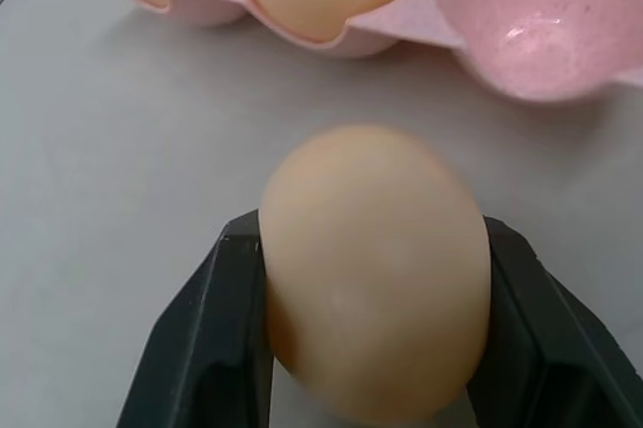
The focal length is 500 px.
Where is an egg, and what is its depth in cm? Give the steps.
Position in the image: (377, 251)
Opposite edges: (266, 283), (489, 267)
Apparent size = sqrt((489 - 266)^2 + (283 - 267)^2) = 224 px
Actual size: about 3.3 cm
Depth = focal length * actual size / apparent size = 500 * 3.3 / 224 = 7.4 cm
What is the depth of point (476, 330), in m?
0.071
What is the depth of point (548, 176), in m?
0.102
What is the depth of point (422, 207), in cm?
7.2
